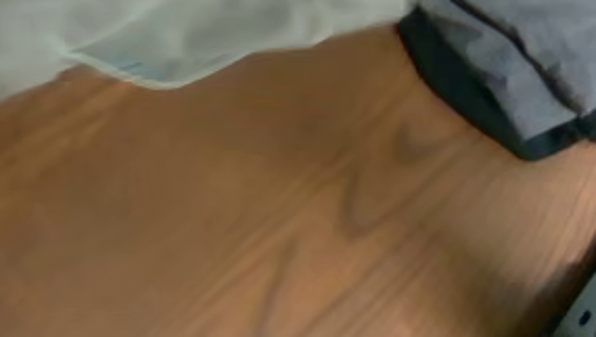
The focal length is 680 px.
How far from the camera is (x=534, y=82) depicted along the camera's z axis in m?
0.651

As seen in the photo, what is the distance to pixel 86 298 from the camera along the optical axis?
50.5 centimetres

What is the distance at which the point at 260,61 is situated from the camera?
2.035 ft

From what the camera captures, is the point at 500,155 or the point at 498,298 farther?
the point at 500,155

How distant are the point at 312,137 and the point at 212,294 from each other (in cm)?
16.8

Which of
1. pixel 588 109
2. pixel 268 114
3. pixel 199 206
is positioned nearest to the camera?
pixel 199 206

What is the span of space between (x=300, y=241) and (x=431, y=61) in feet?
0.726

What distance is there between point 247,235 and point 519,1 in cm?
34.0

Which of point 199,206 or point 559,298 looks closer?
point 199,206

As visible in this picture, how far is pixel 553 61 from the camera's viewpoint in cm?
65.3

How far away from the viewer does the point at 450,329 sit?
582 mm

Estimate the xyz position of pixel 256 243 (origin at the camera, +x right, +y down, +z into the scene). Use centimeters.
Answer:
(-3.6, 6.2, 56.0)

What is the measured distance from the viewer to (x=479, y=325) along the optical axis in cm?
59.2

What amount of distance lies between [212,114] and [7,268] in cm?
21.4

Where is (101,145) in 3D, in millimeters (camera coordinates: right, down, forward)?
(-164, -19, 550)

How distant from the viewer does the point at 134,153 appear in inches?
21.89

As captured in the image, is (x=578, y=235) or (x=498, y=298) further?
(x=578, y=235)

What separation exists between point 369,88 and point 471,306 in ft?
0.696

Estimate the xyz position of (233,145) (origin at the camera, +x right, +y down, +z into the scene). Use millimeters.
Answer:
(-58, -19, 584)

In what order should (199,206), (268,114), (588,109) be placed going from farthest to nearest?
1. (588,109)
2. (268,114)
3. (199,206)

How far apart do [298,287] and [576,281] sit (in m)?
0.256

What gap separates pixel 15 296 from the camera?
19.27 inches

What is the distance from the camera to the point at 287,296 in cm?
55.2
